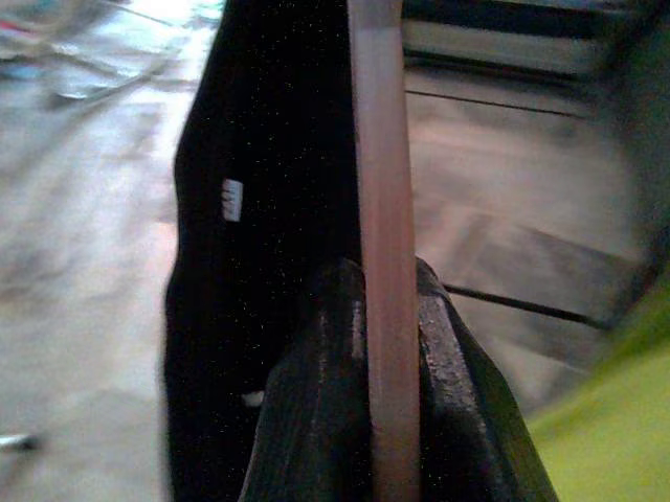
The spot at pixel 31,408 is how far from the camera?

78 cm

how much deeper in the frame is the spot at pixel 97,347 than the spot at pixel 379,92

76 cm

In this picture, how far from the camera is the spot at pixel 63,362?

81 cm

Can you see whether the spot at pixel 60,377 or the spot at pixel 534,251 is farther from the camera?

The spot at pixel 534,251

